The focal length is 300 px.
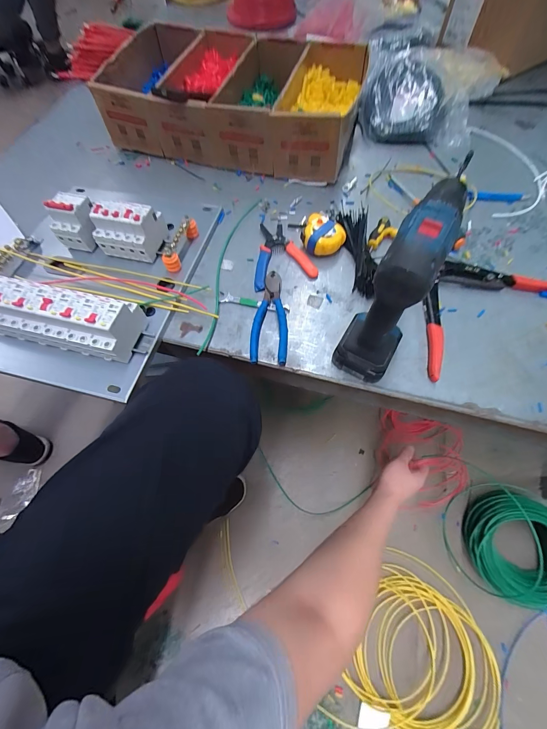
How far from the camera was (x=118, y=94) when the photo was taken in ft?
1.865

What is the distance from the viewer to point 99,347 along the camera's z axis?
38.7 centimetres

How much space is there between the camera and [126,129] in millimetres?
618

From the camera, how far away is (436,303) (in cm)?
47.7

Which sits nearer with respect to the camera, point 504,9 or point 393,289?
point 393,289

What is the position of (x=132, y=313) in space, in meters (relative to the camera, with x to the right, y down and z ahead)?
(-0.196, -0.071, 0.410)

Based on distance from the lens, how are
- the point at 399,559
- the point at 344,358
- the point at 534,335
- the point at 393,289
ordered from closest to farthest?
the point at 393,289
the point at 344,358
the point at 534,335
the point at 399,559

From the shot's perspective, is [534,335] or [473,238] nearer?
[534,335]

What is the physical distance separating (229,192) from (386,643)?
3.293ft

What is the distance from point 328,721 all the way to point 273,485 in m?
0.454

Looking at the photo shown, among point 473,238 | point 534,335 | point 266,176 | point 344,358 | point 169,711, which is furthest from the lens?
point 266,176

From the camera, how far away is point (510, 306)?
1.584ft

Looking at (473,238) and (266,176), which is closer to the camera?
(473,238)

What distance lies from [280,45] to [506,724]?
1500 mm

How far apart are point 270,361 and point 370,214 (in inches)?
13.83

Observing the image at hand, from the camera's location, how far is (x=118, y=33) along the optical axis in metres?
0.817

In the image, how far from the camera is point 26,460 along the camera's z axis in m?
0.801

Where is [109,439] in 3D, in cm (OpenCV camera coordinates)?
(-20.3, 9.3, 36.7)

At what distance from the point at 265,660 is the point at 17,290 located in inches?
19.86

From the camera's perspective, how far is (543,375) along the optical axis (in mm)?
426

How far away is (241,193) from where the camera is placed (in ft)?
2.003

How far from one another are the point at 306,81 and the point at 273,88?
0.138 meters

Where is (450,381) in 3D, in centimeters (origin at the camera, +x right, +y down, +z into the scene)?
(25.4, 2.4, 42.4)
